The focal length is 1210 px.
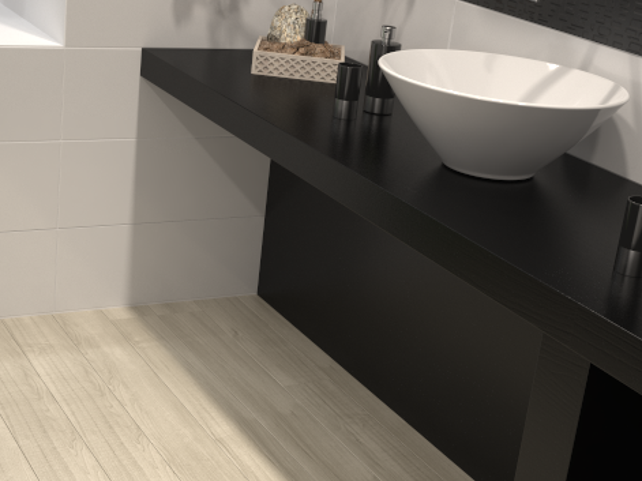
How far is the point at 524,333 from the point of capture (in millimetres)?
2889

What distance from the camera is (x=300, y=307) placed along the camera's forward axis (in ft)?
12.7

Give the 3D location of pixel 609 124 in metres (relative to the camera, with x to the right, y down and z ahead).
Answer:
(0.68, -0.27, 2.85)

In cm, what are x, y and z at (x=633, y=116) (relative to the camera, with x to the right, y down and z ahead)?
(72, -29, 279)

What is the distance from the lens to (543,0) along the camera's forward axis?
3035 mm

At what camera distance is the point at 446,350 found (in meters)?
3.18

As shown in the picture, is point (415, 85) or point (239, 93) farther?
point (239, 93)

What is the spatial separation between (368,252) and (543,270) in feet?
4.50

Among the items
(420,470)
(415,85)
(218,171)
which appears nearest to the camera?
(415,85)

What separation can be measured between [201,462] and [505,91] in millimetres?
1189

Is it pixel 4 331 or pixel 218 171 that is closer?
pixel 4 331

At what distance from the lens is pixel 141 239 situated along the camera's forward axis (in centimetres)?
386

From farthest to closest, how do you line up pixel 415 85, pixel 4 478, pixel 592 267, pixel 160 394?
pixel 160 394 > pixel 4 478 > pixel 415 85 > pixel 592 267

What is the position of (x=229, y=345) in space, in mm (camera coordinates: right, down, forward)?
(-282, 325, 3727)

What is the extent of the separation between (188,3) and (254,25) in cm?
23

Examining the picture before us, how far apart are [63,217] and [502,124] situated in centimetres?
169

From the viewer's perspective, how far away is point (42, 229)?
369 cm

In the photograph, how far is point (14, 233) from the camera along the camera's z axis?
12.0ft

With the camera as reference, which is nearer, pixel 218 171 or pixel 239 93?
pixel 239 93

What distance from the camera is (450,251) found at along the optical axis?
2315mm

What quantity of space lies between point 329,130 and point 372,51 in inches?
12.0

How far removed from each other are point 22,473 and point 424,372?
1087mm

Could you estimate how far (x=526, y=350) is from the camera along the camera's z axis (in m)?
2.88
